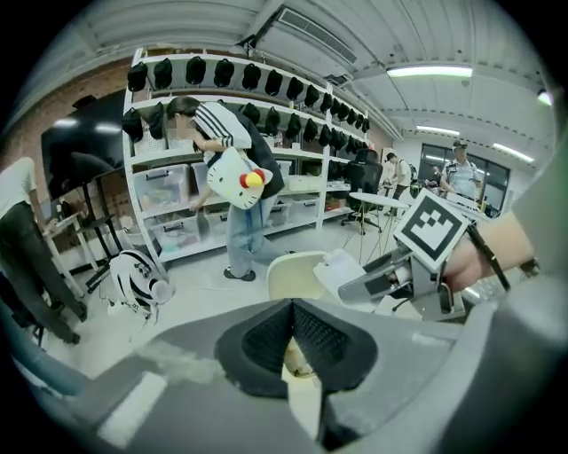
Comparing the spot at (x=174, y=241) with the bin at (x=295, y=274), the object at greater depth is the spot at (x=174, y=241).
From the spot at (x=196, y=218) to the bin at (x=295, y=274) it is 109.7 centimetres.
From the spot at (x=358, y=289) to the spot at (x=198, y=249) it is 133.7 centimetres.
The spot at (x=358, y=289) is at a depth of 16.7 centimetres.
